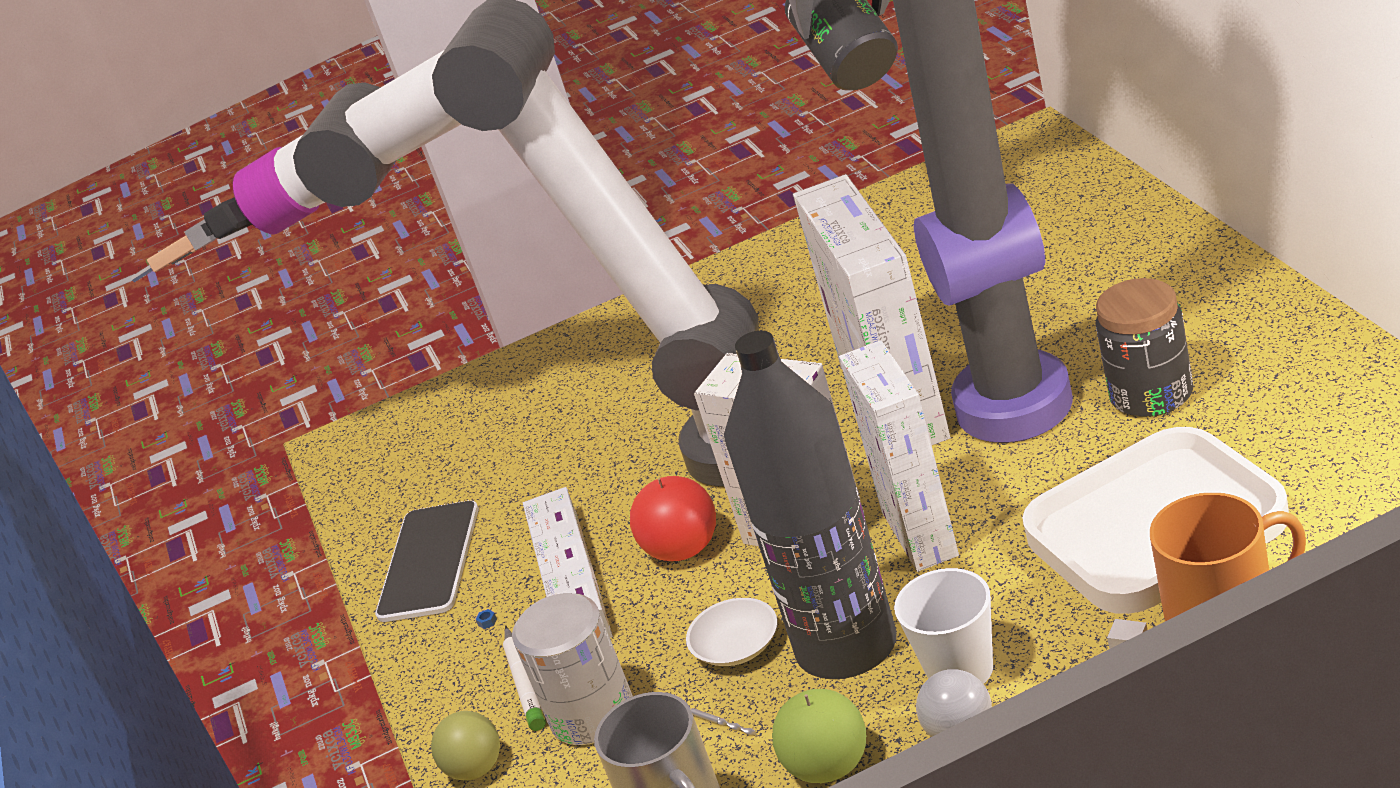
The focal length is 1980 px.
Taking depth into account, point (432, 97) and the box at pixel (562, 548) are 0.42 m apart.
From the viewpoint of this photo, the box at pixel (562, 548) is 1.81 m away.
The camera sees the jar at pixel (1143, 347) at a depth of 1.75 m.
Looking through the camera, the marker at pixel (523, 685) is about 1.70 m away.
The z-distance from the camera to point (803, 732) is 1.50 m.
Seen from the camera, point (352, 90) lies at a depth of 1.85 m.
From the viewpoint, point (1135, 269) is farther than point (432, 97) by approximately 0.27 m.
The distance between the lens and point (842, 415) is 1.92 m.
